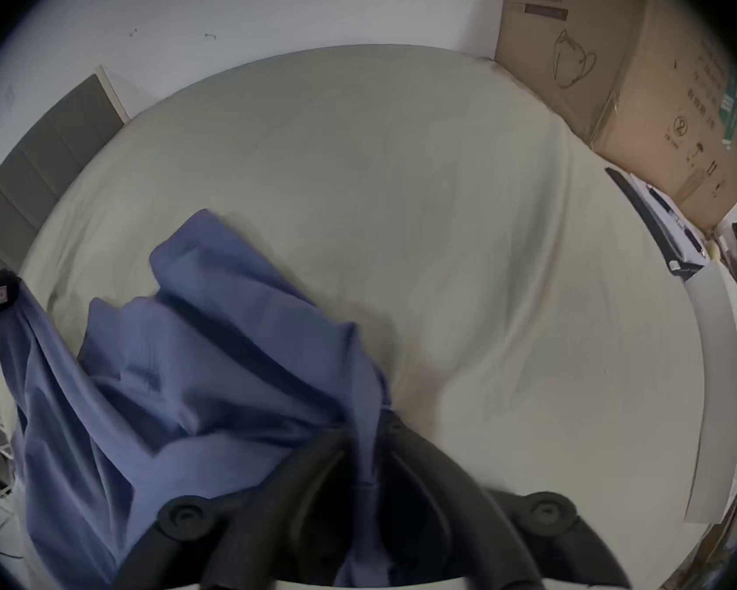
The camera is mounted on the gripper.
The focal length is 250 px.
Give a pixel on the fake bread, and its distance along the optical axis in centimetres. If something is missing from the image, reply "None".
None
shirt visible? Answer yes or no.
yes
